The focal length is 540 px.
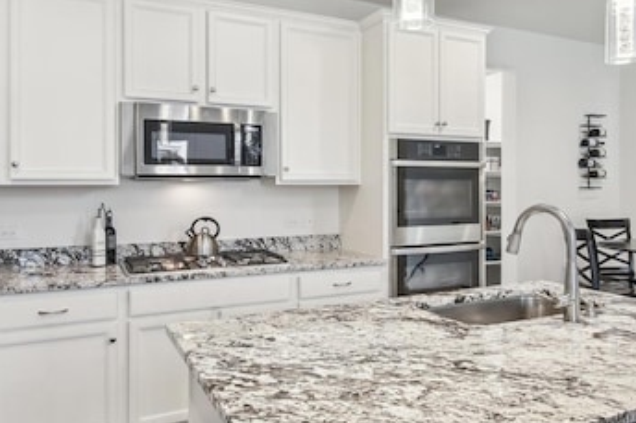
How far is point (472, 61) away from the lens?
3.56 m

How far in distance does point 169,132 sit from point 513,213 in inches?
116

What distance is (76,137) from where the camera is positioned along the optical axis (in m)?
2.79

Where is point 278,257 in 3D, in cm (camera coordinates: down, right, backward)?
(27, -24, -327)

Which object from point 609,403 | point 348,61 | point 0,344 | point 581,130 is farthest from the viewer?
point 581,130

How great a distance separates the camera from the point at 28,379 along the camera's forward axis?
2450 mm

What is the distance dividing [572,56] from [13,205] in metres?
4.65

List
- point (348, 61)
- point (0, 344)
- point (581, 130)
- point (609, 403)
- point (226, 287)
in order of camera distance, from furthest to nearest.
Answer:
point (581, 130)
point (348, 61)
point (226, 287)
point (0, 344)
point (609, 403)

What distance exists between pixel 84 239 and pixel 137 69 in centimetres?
101

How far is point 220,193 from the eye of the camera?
11.3 ft

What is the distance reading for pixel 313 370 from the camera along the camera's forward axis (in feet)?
4.32

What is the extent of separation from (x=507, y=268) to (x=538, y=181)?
2.82 ft

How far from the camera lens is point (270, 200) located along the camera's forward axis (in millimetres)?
3614

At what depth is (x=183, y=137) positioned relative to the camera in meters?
3.00

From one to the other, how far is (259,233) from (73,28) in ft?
5.29

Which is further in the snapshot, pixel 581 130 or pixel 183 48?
pixel 581 130

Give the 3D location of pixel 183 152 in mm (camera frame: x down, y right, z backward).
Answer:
(-331, -740, -3003)

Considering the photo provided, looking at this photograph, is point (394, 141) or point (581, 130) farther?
point (581, 130)

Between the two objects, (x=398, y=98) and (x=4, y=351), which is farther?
(x=398, y=98)

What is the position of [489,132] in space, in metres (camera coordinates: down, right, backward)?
(-0.72, 1.54, -4.83)

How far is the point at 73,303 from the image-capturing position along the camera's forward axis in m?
2.51

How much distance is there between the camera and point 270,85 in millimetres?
3225

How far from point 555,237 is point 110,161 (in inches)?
152
